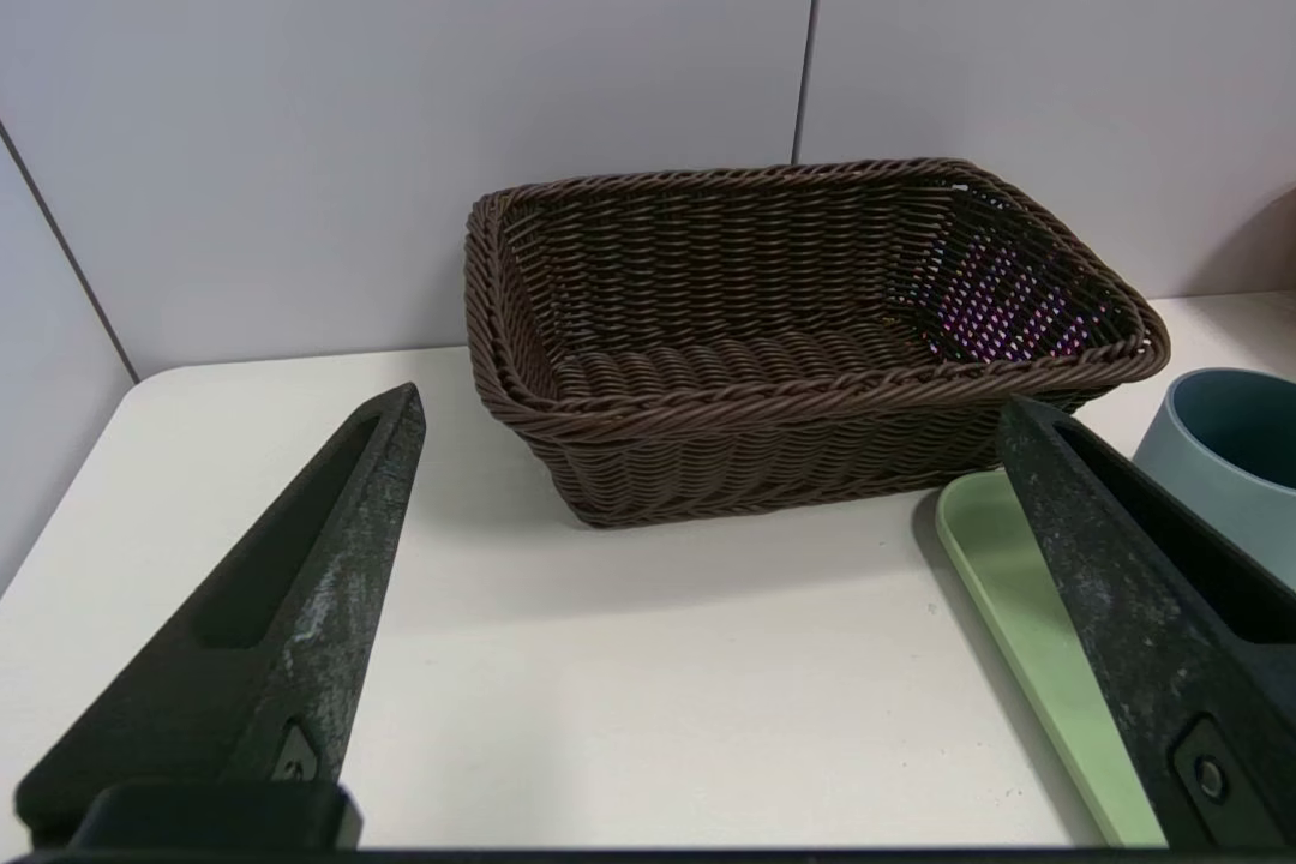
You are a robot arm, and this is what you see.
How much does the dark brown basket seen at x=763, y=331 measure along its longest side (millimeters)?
Maybe 295 mm.

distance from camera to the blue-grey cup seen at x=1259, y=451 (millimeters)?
Roughly 301 mm from the viewpoint.

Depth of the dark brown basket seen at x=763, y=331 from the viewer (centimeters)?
It's about 47.8 cm away.

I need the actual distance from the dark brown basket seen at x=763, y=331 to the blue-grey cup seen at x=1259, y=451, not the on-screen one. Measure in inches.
Roughly 10.0 in.

